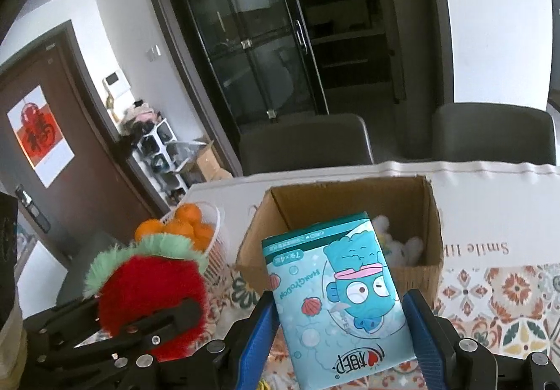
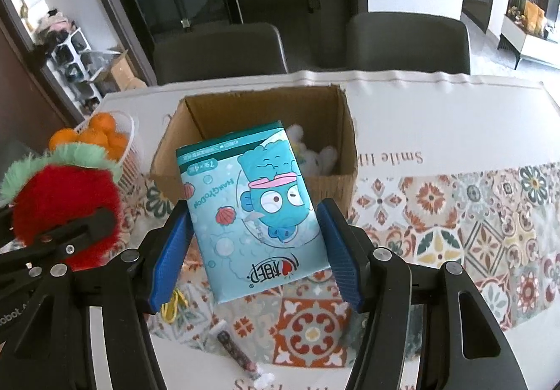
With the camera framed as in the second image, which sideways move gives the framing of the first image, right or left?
Left

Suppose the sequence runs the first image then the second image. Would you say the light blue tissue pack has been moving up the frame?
Yes

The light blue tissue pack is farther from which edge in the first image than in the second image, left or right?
Left

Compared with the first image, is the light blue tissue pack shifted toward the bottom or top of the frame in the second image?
Top

